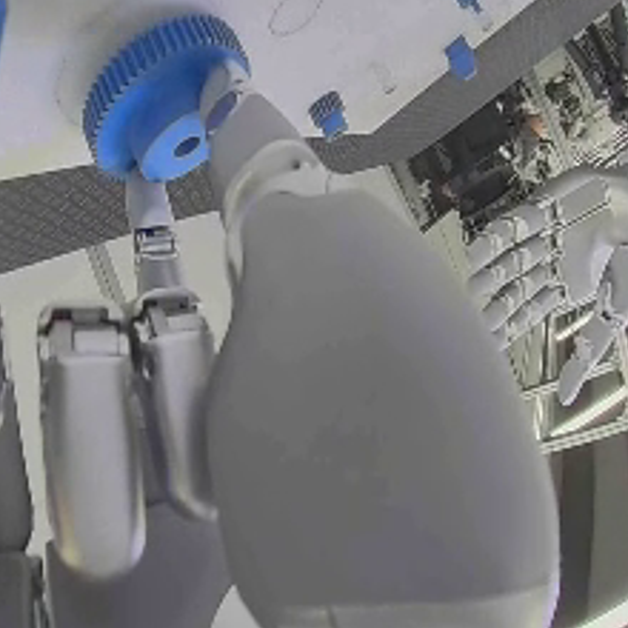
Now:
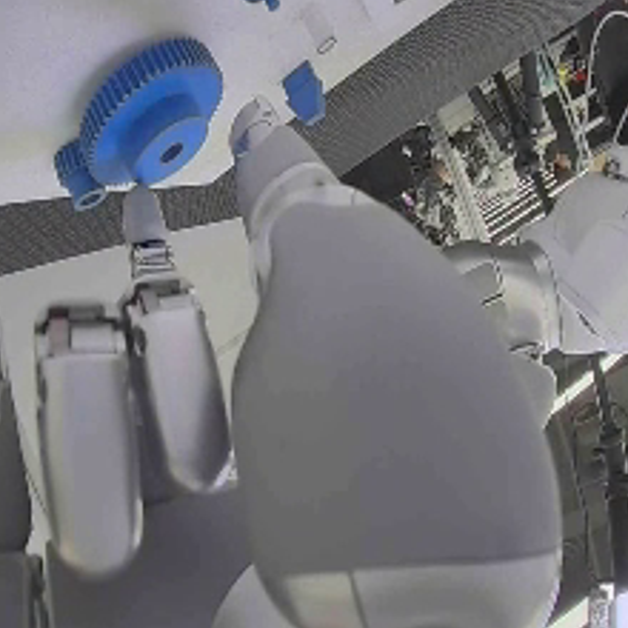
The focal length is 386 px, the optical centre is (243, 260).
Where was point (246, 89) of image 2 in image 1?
[426, 56]
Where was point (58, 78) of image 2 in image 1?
[347, 48]
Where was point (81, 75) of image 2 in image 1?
[357, 47]
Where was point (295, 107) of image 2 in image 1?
[458, 68]
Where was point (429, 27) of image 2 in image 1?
[540, 1]
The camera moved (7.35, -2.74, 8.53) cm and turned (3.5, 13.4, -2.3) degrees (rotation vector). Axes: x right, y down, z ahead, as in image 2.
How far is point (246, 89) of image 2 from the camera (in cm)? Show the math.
In image 1: (426, 56)
Lens distortion: too large to triangulate
Estimated depth ≈ 19.3 cm
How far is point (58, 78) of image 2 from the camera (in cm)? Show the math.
In image 1: (347, 48)
Lens distortion: too large to triangulate
Estimated depth ≈ 11.3 cm
